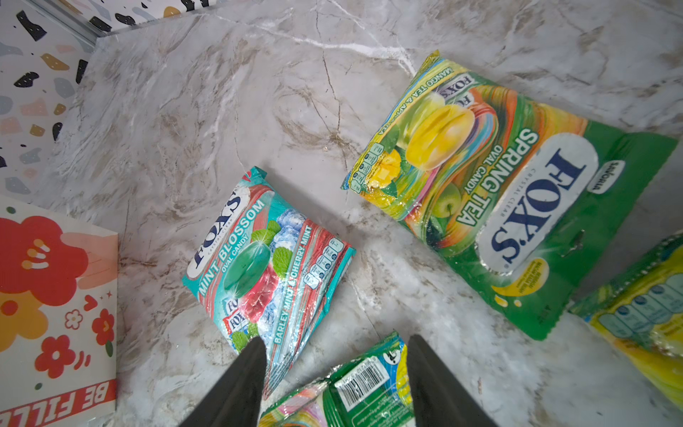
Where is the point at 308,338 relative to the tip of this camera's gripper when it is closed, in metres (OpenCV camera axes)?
(-0.021, 0.044, 0.096)

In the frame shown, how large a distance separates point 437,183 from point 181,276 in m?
0.29

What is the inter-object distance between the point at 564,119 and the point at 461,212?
0.09 m

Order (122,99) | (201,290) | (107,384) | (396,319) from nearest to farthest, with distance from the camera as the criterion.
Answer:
(396,319), (201,290), (107,384), (122,99)

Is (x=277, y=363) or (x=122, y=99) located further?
(x=122, y=99)

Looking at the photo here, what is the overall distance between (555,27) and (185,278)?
38.0cm

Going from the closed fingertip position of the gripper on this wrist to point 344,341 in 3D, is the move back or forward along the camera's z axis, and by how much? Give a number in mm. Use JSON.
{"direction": "forward", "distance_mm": 102}

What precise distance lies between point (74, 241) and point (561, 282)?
1.525ft

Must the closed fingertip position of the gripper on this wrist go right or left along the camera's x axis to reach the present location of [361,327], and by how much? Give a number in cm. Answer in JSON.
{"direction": "right", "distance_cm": 2.1}

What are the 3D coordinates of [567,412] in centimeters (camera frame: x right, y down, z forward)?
(13.6, 11.0, 13.9)

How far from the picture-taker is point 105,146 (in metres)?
0.42

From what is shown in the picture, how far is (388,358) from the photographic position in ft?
0.54

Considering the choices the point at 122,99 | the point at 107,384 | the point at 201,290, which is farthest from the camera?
the point at 122,99

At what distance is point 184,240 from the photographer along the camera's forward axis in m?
0.29

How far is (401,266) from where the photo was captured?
19.2cm

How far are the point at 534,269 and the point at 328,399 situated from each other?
0.16 meters

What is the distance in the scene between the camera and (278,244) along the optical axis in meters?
0.21

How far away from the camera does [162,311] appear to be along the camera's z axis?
0.28 meters

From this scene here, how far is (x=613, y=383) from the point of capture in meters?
0.14

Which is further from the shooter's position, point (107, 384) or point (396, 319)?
point (107, 384)

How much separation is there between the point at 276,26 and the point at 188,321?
1.174 ft

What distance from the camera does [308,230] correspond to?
204 millimetres

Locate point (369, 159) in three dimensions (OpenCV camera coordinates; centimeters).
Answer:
(2.6, -3.9, 18.9)

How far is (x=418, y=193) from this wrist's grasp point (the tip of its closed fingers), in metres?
0.11

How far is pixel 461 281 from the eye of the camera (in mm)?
174

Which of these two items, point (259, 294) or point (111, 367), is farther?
point (111, 367)

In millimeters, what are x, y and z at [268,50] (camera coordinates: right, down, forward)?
(-88, -198, 310)
